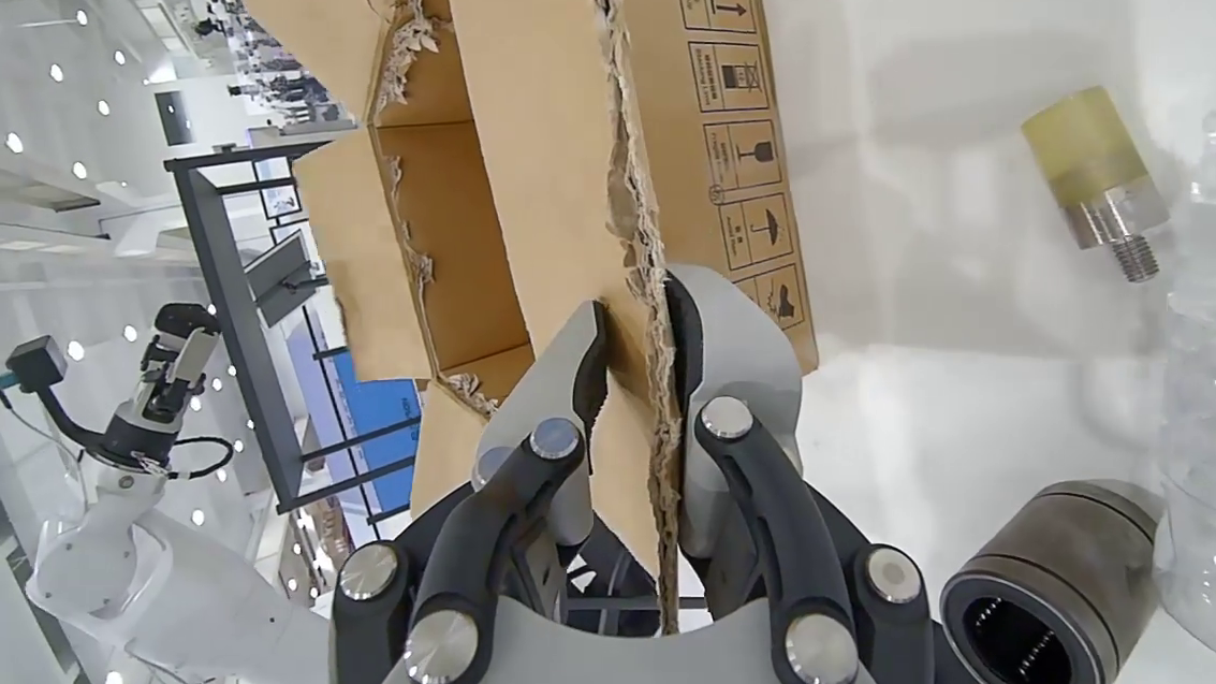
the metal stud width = 3 cm
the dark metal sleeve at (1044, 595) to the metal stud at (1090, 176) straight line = 13 cm
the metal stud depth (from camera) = 15 cm
